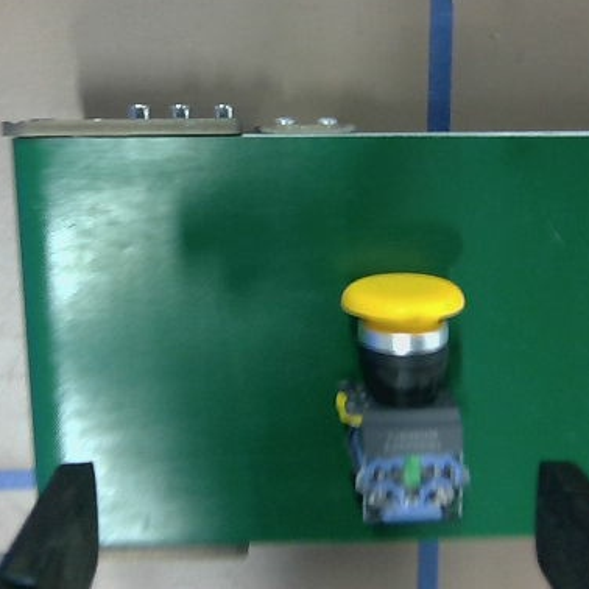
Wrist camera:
Please tell me the depth of the yellow mushroom-capped push-button at pixel [393, 301] as seen from the camera. I need it in cm. Round it. Number only.
=> 26
Give me the longest visible dimension of the yellow mushroom-capped push-button at pixel [393, 301]. I need it in cm. Round it. Number only.
=> 4
